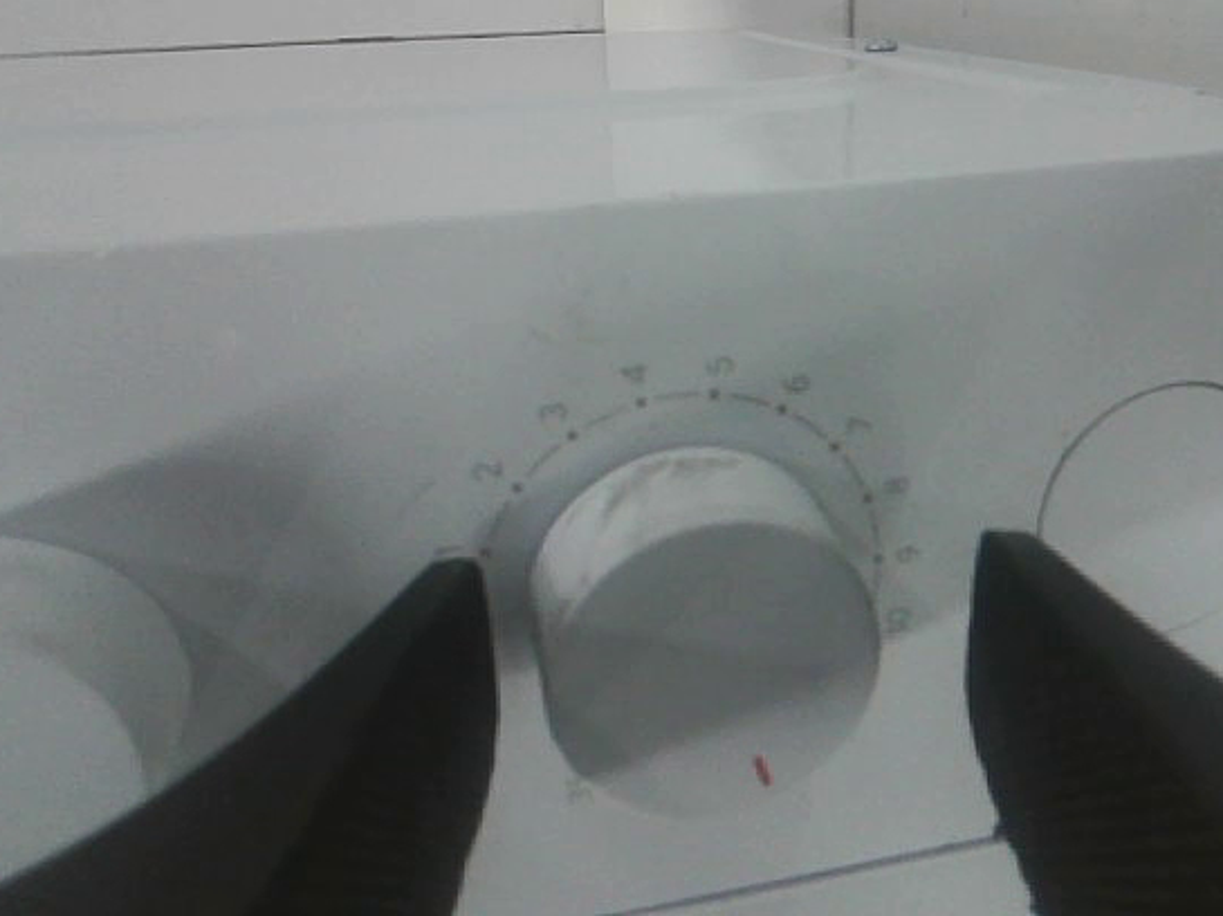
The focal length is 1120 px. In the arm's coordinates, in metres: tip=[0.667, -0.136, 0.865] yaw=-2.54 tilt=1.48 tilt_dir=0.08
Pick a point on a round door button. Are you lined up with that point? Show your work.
Round door button: at (1161, 504)
Going straight down, the gripper lands at: (705, 627)
Gap right in the image ≈ -0.012 m, ignoring height (the point only appears right of the landing spot because of the viewpoint)
Gap up in the image ≈ 0.013 m
Image right, in the arm's axes = (cos(yaw), sin(yaw)) = (cos(-2.54), sin(-2.54)) = (-0.824, -0.566)
Image up, in the arm's axes = (-sin(yaw), cos(yaw)) = (0.566, -0.824)
Move = gap right × image right + gap up × image up = -0.012 × (-0.824, -0.566) + 0.013 × (0.566, -0.824) = (0.017, -0.004) m
Target = tip + move = (0.667, -0.136) + (0.017, -0.004) = (0.684, -0.140) m
Length of the move = √(0.017² + (-0.004)²) = 0.017 m
Lined up (within 0.02 m)? 0.017 < 0.02, so yes
